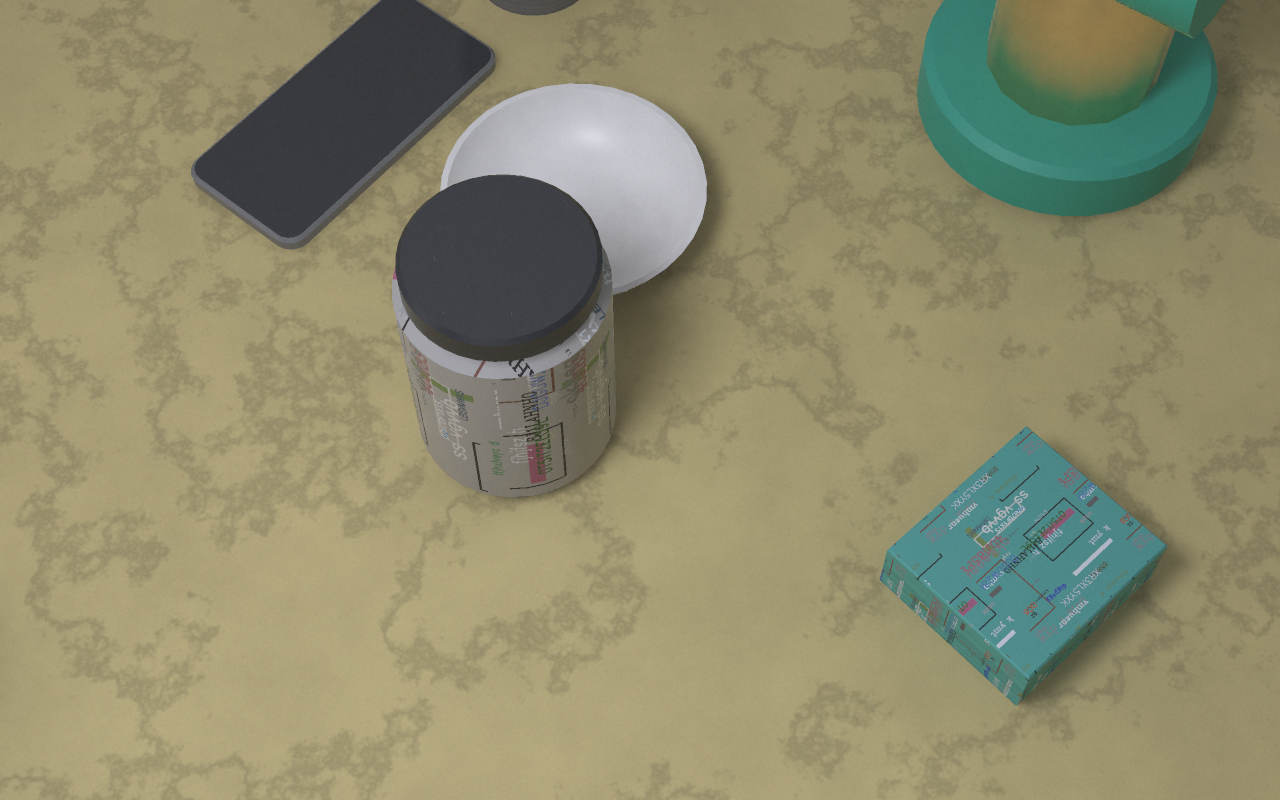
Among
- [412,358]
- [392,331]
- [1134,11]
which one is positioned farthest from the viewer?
[392,331]

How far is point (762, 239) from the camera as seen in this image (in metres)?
0.875

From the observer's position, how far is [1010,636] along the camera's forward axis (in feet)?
2.438

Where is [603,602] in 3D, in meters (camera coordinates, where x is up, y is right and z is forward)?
(-0.084, -0.015, 0.784)

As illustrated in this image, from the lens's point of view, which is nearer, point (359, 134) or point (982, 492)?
point (982, 492)

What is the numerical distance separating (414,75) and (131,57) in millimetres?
142

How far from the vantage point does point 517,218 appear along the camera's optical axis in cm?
72.9

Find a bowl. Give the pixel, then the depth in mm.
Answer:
[598, 167], 891 mm

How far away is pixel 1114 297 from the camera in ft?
2.815

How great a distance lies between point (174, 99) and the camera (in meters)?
0.917

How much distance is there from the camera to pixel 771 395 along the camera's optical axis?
833mm

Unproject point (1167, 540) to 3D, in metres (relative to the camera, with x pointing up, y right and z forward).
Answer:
(-0.059, 0.222, 0.797)

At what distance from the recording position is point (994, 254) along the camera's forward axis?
34.26 inches

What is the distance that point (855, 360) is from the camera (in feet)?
2.762

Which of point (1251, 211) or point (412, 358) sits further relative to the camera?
point (1251, 211)

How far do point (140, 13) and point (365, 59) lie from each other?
122mm

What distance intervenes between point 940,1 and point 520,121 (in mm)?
225

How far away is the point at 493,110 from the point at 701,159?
0.100 m

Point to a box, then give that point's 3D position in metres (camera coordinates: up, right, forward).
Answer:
(1021,564), at (-0.066, 0.153, 0.759)
